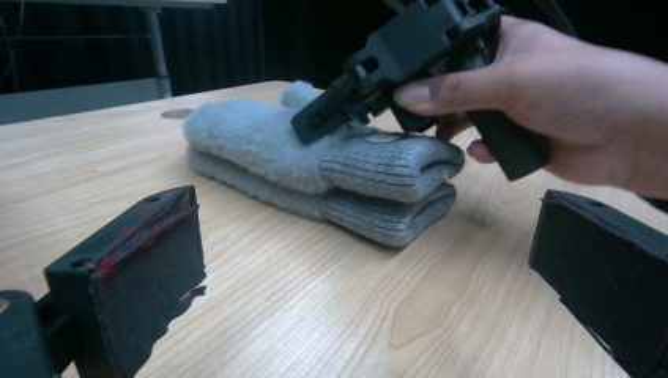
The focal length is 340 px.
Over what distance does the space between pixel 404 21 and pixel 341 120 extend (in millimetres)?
68

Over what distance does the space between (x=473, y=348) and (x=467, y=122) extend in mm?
148

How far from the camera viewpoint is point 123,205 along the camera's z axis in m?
0.25

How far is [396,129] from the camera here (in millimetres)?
438

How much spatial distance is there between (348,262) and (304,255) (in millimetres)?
27

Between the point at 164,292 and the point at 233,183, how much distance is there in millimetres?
203

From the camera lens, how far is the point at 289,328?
159 millimetres

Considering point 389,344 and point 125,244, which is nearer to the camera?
point 125,244

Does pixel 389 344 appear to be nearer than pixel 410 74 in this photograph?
Yes

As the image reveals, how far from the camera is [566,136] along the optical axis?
0.576 ft

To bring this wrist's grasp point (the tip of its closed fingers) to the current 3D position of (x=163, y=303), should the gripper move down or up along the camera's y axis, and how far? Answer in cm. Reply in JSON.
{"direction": "down", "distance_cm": 1.7}

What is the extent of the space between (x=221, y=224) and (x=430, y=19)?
17.7 centimetres

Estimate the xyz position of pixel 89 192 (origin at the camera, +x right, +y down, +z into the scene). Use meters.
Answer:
(-0.186, 0.003, 0.258)

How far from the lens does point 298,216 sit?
0.24 m

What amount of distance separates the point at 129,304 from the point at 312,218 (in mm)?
176

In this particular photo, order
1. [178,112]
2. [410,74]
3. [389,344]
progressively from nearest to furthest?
[389,344], [410,74], [178,112]

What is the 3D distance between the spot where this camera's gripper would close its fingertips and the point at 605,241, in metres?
0.06

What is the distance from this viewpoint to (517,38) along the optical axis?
0.18m

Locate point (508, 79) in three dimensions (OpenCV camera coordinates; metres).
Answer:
(0.087, -0.055, 0.170)

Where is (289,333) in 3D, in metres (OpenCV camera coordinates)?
(-0.021, 0.066, 0.157)

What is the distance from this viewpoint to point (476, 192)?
0.29 m

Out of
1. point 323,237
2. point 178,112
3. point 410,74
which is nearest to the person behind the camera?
point 410,74

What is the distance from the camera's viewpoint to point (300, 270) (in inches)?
7.67

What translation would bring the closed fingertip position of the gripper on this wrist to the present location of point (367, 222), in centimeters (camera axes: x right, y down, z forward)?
(1.1, 1.3, 10.0)

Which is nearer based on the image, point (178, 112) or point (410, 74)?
point (410, 74)

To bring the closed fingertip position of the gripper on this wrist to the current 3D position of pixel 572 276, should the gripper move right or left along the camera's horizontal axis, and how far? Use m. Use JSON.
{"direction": "right", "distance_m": 0.046}

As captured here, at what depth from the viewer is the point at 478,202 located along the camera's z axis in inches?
10.84
